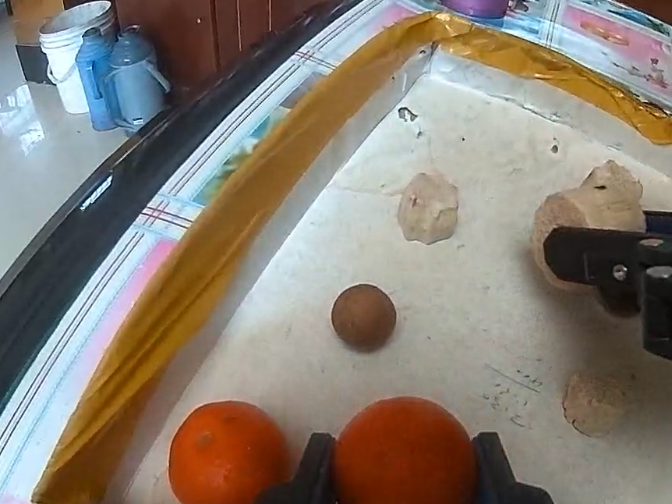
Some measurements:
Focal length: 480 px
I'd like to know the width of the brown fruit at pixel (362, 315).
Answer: 22 millimeters
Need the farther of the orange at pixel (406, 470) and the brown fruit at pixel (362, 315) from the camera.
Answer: the brown fruit
